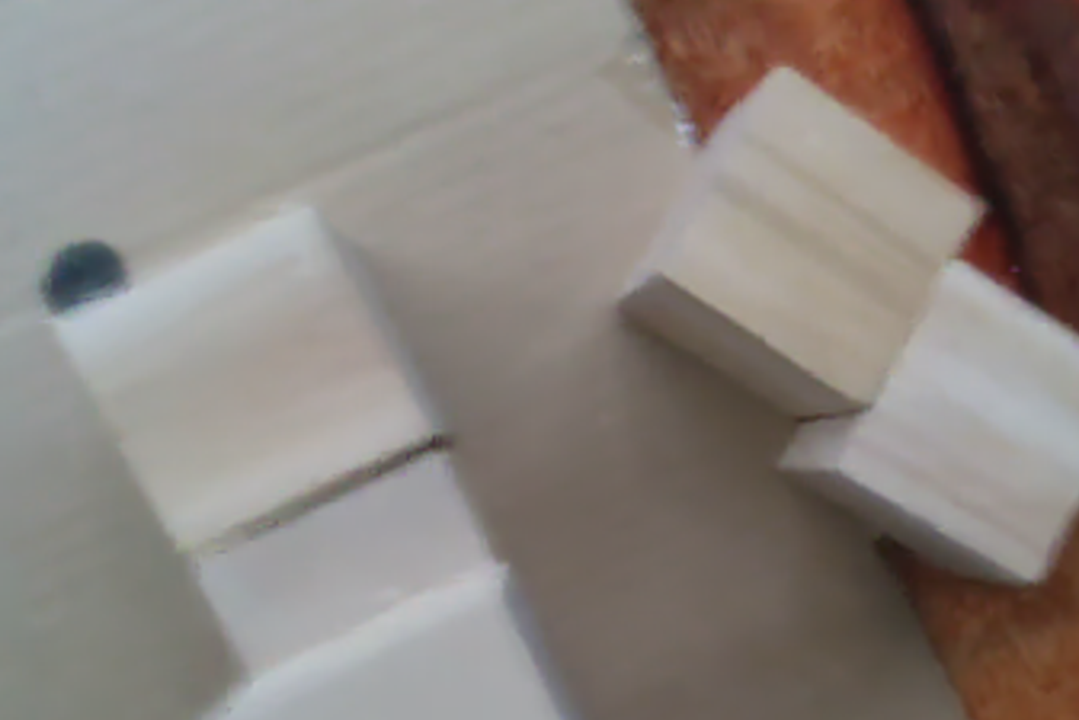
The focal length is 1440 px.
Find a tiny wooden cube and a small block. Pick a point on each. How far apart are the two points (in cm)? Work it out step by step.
Tiny wooden cube: at (238, 363), depth ≈ 31.9 cm
Small block: at (814, 232), depth ≈ 34.0 cm
Offset in the image plane ≈ 13.2 cm
Depth offset = 34.0 - 31.9 = 2.1 cm
Straight-line distance = √(offset in the image plane² + depth offset²) = √(13.2² + 2.1²) = 13.4 cm
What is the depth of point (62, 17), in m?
0.363
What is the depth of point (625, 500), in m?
0.396
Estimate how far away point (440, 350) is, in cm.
38.4
